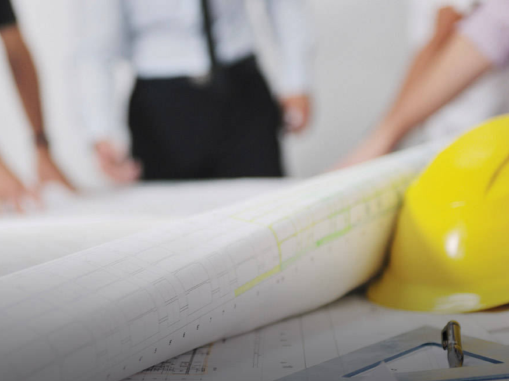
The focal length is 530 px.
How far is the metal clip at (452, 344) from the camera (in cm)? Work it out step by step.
Edge pixels: (449, 321), (455, 367)
Physical size: about 5.0 cm
Size in the image = sqrt((455 - 449)^2 + (367 - 321)^2) = 46 px
Distance from the camera = focal length * physical size / size in the image = 530 * 5.0 / 46 = 57.6 cm
